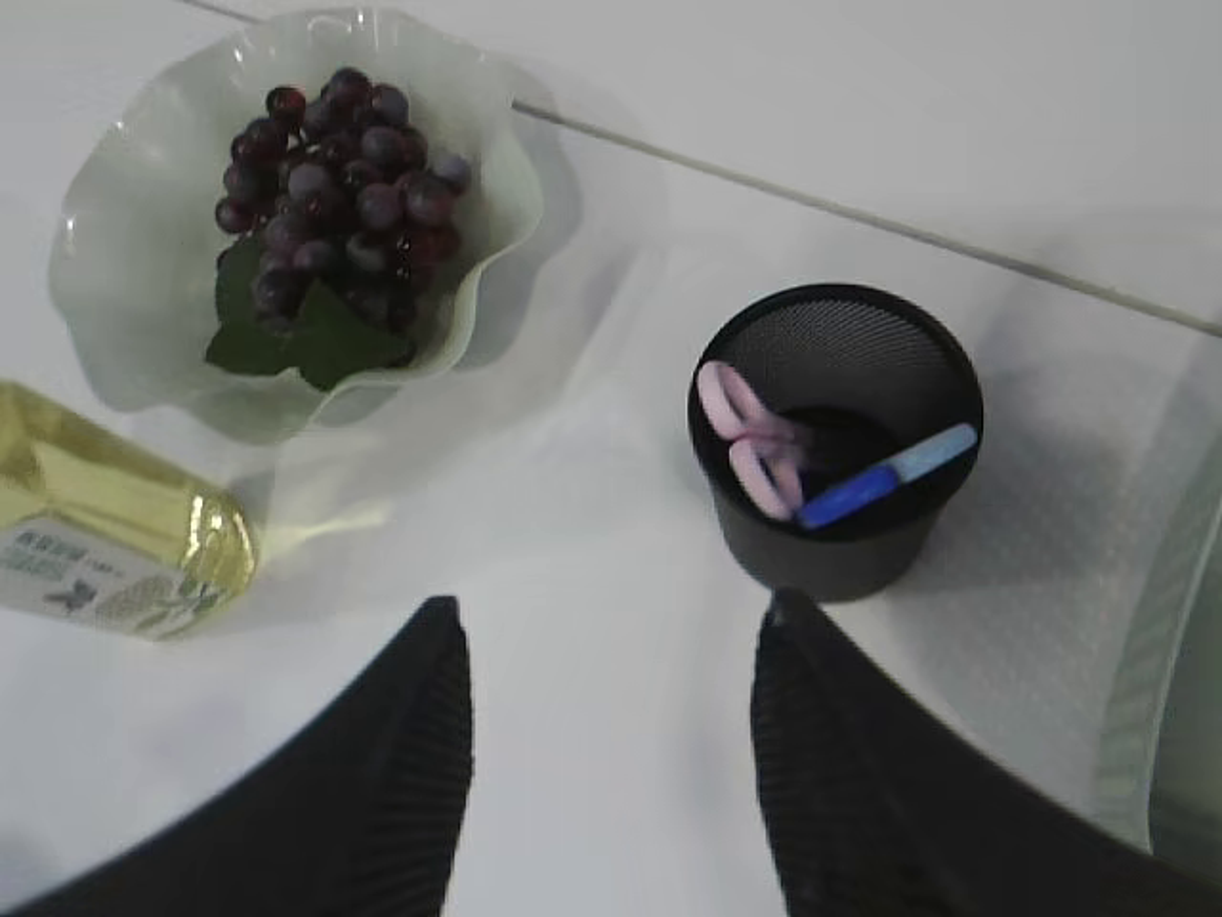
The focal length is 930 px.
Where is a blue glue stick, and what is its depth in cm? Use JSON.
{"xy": [884, 474], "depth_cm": 24.9}
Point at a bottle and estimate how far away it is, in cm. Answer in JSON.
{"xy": [117, 543], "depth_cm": 31.8}
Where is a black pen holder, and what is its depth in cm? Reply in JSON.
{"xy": [839, 442], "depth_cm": 36.0}
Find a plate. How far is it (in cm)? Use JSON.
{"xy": [117, 249], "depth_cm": 43.1}
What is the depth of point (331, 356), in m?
0.36
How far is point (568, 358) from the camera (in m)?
0.41
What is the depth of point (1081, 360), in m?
0.36
